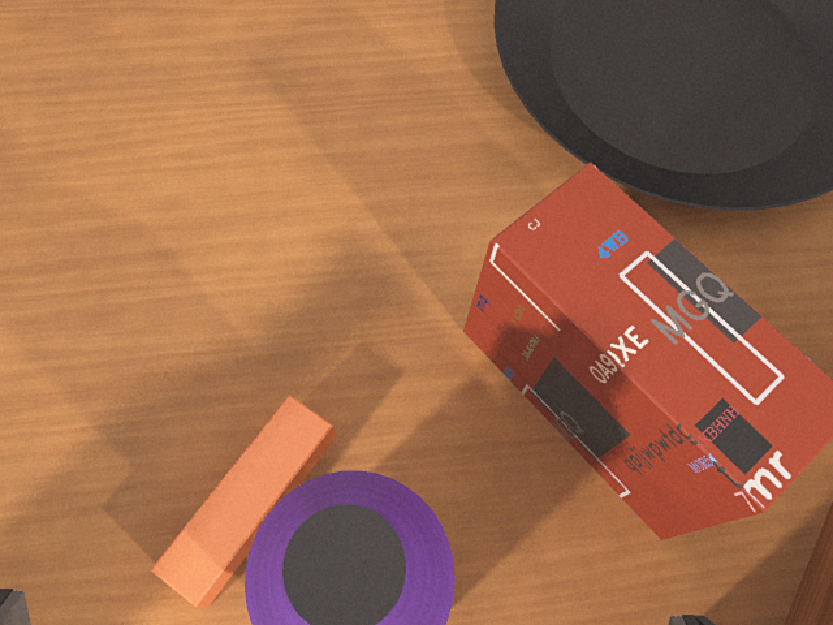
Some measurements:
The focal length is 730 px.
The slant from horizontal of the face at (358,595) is 0°.
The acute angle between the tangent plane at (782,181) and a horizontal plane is 33°.
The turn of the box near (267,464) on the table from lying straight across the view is 55°.
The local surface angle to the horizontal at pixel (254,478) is 0°.
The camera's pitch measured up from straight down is 23°.
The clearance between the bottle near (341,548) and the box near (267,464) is 1.4 centimeters.
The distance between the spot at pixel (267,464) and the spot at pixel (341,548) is 12.1 centimeters.
